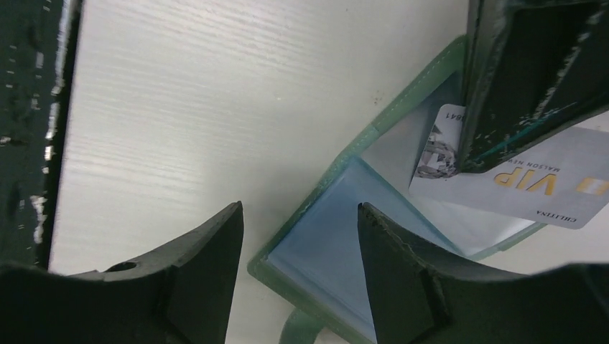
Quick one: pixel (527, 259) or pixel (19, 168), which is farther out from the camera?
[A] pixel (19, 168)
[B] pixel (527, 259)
B
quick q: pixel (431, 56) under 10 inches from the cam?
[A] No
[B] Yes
B
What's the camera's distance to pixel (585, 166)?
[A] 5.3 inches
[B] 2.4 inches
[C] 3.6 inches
A
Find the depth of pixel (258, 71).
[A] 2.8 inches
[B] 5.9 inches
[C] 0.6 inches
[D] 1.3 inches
B
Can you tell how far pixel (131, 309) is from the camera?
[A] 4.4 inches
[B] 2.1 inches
B
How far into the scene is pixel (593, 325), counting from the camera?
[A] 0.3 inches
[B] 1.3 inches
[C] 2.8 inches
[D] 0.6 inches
B
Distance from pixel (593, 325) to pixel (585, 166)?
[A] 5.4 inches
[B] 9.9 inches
A
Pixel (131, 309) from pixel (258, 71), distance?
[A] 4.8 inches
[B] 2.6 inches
A
